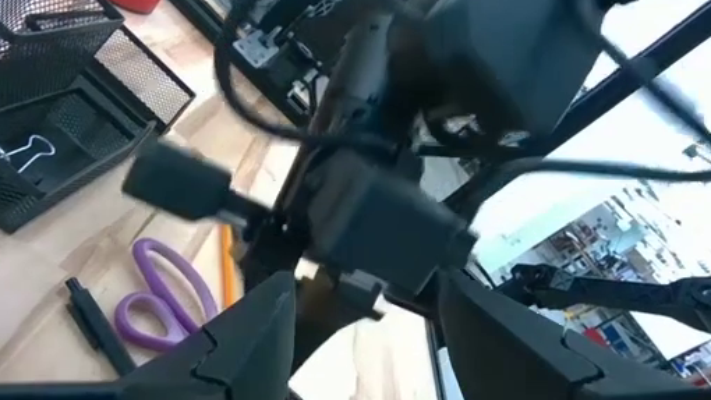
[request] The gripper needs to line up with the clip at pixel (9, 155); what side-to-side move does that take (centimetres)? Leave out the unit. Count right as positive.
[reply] -20.3
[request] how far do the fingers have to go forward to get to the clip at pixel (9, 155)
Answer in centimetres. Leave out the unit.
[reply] 16.7
